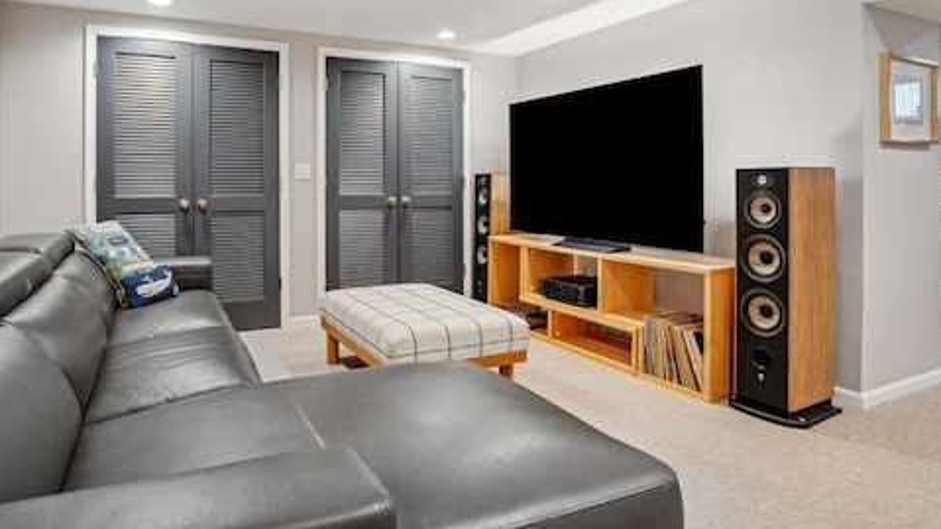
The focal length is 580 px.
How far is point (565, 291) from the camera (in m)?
3.821
